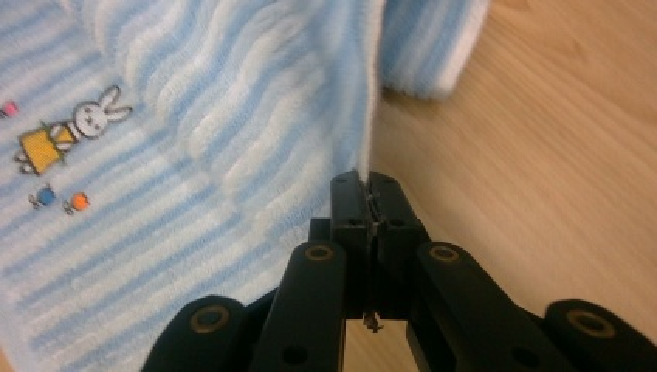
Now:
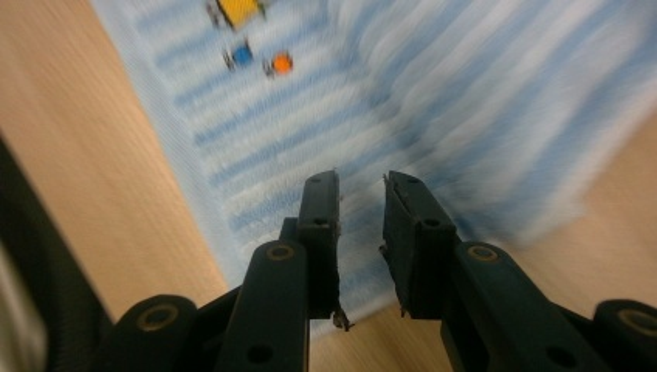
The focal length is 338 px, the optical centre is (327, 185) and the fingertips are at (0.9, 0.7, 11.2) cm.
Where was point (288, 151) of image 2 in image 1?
[81, 276]
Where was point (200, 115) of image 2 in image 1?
[8, 251]
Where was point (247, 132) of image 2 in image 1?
[48, 262]
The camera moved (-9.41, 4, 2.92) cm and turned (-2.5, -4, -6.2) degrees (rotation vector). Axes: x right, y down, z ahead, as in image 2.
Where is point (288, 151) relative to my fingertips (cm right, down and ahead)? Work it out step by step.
In image 1: (81, 276)
Lens distortion: small
Corrected for the turn = (81, 276) rotated by (2.5, 4, 6.2) degrees = (110, 232)
Shift in x = 110 - 288 = -178 px
Pixels from centre = 110 - 327 = -217 px
Depth = (focal length * move right - pixels from centre * move ahead) / shift = (338 * (-9.41) - (-217) * 2.92) / (-178) = (-3180.58 - (-633.64)) / (-178) = -2546.94 / (-178) = 14.3 cm
Right of the camera = (x - centre x) * depth / focal length = (288 - 327) * 14.3 / 338 = -1.7 cm
Down from the camera = (y - centre y) * depth / focal length = (151 - 185) * 14.3 / 338 = -1.4 cm
Offset = (right, down, depth) - fingertips = (-1.7, -1.4, 14.3) - (0.9, 0.7, 11.2) = (-2.6, -2.1, 3.1) cm
Between the fingers? no
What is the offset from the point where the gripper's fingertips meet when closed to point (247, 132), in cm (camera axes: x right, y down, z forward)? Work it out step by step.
In image 1: (48, 262)
Lens distortion: small
Corrected for the turn = (48, 262) rotated by (2.5, 4, 6.2) degrees = (82, 216)
Shift in x = 82 - 247 = -165 px
Pixels from centre = 82 - 327 = -245 px
Depth = (focal length * move right - pixels from centre * move ahead) / shift = (338 * (-9.41) - (-245) * 2.92) / (-165) = (-3180.58 - (-715.4)) / (-165) = -2465.18 / (-165) = 14.9 cm
Right of the camera = (x - centre x) * depth / focal length = (247 - 327) * 14.9 / 338 = -3.5 cm
Down from the camera = (y - centre y) * depth / focal length = (132 - 185) * 14.9 / 338 = -2.3 cm
Offset = (right, down, depth) - fingertips = (-3.5, -2.3, 14.9) - (0.9, 0.7, 11.2) = (-4.4, -3.0, 3.7) cm
Between the fingers? no
